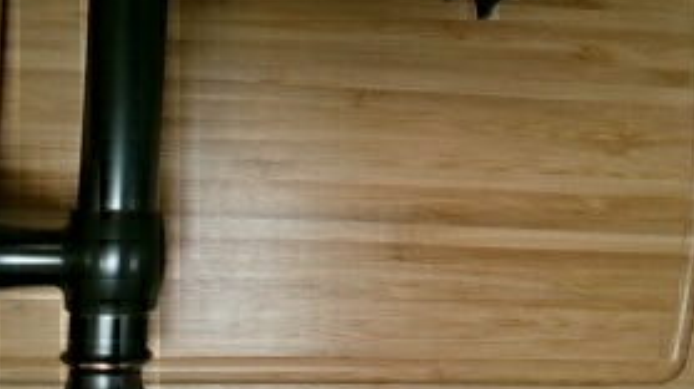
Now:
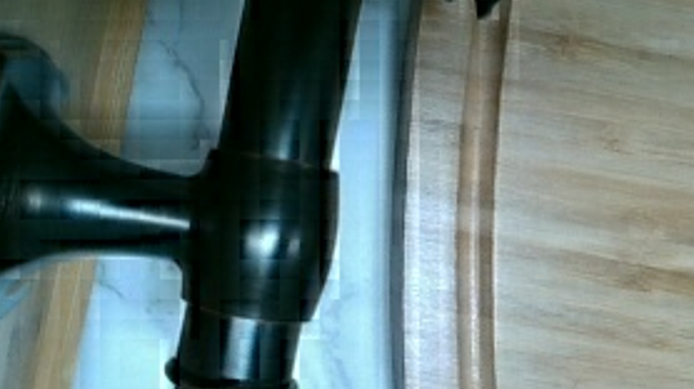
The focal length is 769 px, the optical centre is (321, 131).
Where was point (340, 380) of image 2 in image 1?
out of view
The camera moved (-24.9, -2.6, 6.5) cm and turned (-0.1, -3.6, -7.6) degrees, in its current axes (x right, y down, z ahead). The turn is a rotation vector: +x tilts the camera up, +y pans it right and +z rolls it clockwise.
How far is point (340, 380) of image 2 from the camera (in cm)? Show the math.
Match in image 1: out of view, so can't triangulate
Estimated depth ≈ 22.0 cm
